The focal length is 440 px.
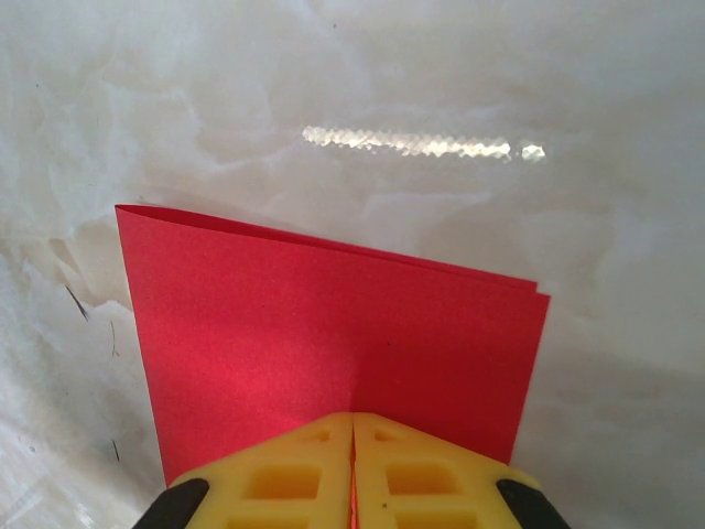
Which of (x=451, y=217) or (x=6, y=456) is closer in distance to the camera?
(x=451, y=217)

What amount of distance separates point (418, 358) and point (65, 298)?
11.6cm

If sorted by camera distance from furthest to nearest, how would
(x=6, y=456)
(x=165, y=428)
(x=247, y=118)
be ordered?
(x=6, y=456)
(x=165, y=428)
(x=247, y=118)

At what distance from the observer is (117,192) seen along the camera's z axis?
106 mm

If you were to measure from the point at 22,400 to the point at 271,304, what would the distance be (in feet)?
0.51

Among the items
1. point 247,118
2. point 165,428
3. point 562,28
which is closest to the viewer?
point 562,28

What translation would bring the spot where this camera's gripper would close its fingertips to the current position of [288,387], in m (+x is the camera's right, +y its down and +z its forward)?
(-0.015, -0.009, 0.003)

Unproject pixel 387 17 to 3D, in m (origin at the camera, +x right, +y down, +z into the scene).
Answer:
(0.005, -0.037, 0.064)

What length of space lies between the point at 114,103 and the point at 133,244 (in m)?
0.03

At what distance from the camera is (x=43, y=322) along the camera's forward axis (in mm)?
147

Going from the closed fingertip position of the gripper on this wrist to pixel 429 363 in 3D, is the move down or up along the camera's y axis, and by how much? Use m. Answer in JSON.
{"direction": "up", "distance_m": 0.019}

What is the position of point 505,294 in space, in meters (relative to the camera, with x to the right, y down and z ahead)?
(0.024, 0.004, 0.068)

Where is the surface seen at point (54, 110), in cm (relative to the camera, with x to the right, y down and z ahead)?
(-7.5, -4.0, 10.8)

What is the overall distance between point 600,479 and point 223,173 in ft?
0.29

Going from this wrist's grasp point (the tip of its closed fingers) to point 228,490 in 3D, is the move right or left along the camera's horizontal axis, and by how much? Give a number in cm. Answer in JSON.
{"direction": "left", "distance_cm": 1.8}

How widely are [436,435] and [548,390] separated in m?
0.02

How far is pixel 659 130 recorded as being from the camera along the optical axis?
2.07 inches

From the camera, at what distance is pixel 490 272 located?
0.07m

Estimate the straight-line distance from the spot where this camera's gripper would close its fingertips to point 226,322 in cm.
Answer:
3.8

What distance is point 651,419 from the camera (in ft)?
0.21

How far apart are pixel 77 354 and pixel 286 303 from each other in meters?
0.10

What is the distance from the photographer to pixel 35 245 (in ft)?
0.44

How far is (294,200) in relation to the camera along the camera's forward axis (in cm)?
8.1

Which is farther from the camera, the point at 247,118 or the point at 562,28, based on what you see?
the point at 247,118

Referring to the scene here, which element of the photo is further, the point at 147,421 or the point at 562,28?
the point at 147,421

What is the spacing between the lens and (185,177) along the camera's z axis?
93 mm

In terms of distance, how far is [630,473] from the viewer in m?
0.07
